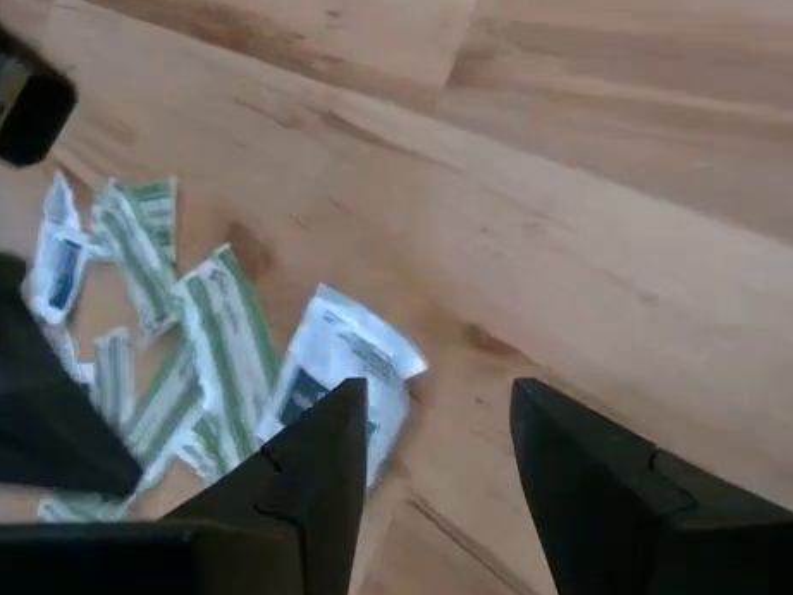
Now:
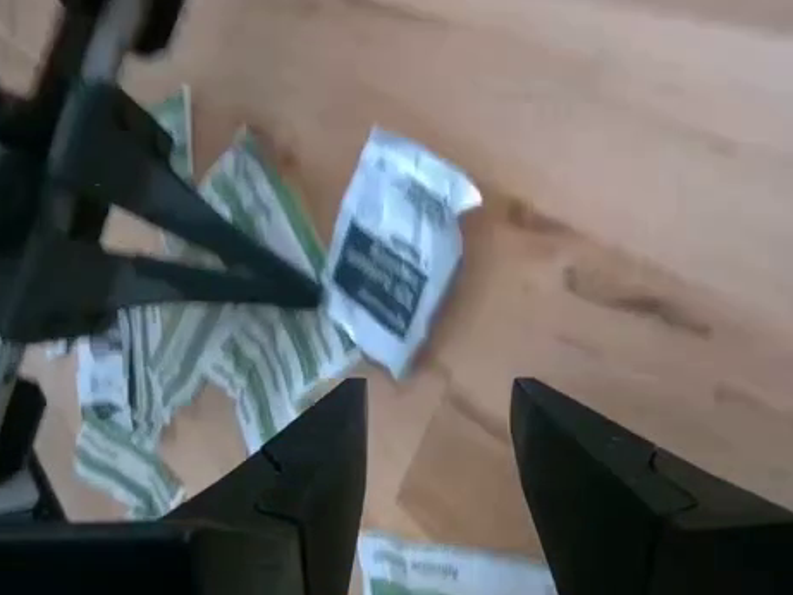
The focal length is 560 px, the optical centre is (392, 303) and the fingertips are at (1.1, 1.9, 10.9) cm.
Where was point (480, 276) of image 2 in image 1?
[442, 390]
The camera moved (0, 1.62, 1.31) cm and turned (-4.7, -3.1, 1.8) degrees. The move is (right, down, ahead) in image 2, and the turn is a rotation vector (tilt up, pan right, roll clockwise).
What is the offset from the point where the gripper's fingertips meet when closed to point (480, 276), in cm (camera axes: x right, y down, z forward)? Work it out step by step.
Match in image 1: (442, 390)
Lens distortion: small
Without the rotation = (442, 390) rotated by (4.7, 3.1, -1.8) degrees = (474, 342)
Disparity in y = 342 - 276 = 66 px
Pixels from centre = 342 - 303 = 39 px
Depth = (focal length * move down - pixels from centre * move ahead) / disparity = (560 * 1.62 - 39 * 1.31) / 66 = (907.2 - 51.09) / 66 = 856.11 / 66 = 13.0 cm
Right of the camera = (x - centre x) * depth / focal length = (480 - 392) * 13.0 / 560 = 2.0 cm
Down from the camera = (y - centre y) * depth / focal length = (276 - 303) * 13.0 / 560 = -0.6 cm
From the fingertips = (right, down, depth) - fingertips = (2.0, -0.6, 13.0) - (1.1, 1.9, 10.9) = (0.9, -2.5, 2.1) cm
Between the fingers? no
